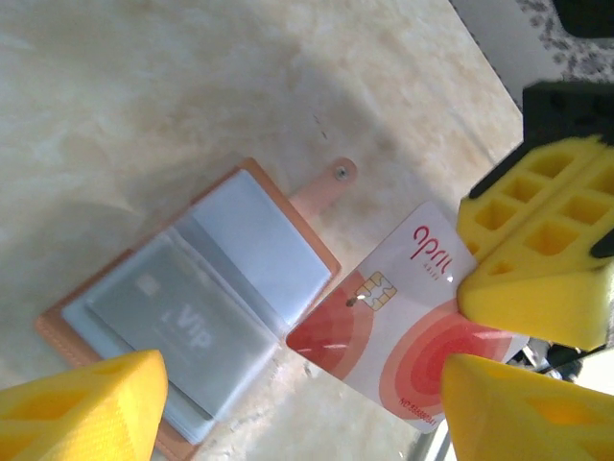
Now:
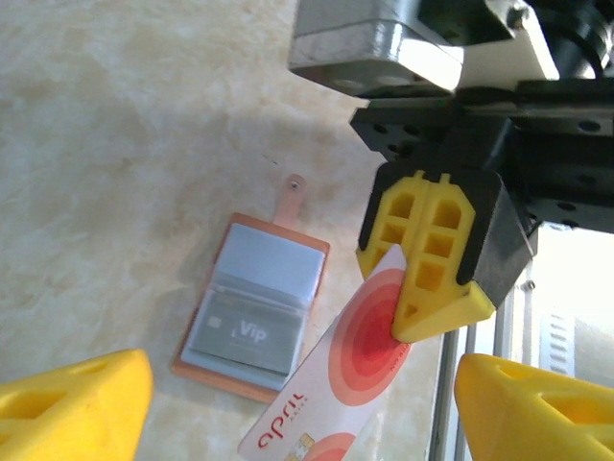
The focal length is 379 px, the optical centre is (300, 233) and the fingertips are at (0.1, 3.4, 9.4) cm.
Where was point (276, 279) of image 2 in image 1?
[260, 272]
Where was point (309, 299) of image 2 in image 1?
[289, 322]
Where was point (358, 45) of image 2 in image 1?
out of view
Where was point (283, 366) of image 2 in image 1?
[210, 403]
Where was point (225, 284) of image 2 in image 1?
[191, 241]
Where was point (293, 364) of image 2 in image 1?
[225, 406]
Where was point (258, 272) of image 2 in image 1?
[242, 249]
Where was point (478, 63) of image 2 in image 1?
out of view
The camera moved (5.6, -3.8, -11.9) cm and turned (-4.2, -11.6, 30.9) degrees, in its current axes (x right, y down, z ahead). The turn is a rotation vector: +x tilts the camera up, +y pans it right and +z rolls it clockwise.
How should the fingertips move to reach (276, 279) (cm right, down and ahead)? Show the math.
Match in image 1: (260, 272)
Lens distortion: small
Without the rotation = (260, 272) rotated by (4.2, 11.6, -30.9) degrees = (352, 240)
Disparity in x = 352 - 276 = 76 px
Pixels from centre = 352 - 300 = 52 px
Depth = (focal length * move right - pixels from centre * move ahead) / disparity = (379 * 5.6 - 52 * (-11.9)) / 76 = (2122.4 - (-618.8)) / 76 = 2741.2 / 76 = 36.1 cm
Right of the camera = (x - centre x) * depth / focal length = (276 - 300) * 36.1 / 379 = -2.3 cm
Down from the camera = (y - centre y) * depth / focal length = (279 - 233) * 36.1 / 379 = 4.4 cm
Offset = (right, down, depth) - fingertips = (-2.3, 4.4, 36.1) - (0.1, 3.4, 9.4) = (-2.4, 1.0, 26.7) cm
Between the fingers? no
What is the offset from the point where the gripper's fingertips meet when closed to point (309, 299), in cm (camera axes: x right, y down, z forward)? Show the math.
Match in image 1: (289, 322)
Lens distortion: small
Without the rotation = (289, 322) rotated by (4.2, 11.6, -30.9) degrees = (403, 269)
Disparity in x = 403 - 309 = 94 px
Pixels from centre = 403 - 300 = 103 px
Depth = (focal length * move right - pixels from centre * move ahead) / disparity = (379 * 5.6 - 103 * (-11.9)) / 94 = (2122.4 - (-1225.7)) / 94 = 3348.1 / 94 = 35.6 cm
Right of the camera = (x - centre x) * depth / focal length = (309 - 300) * 35.6 / 379 = 0.8 cm
Down from the camera = (y - centre y) * depth / focal length = (299 - 233) * 35.6 / 379 = 6.2 cm
Offset = (right, down, depth) - fingertips = (0.8, 6.2, 35.6) - (0.1, 3.4, 9.4) = (0.7, 2.8, 26.2) cm
Between the fingers? no
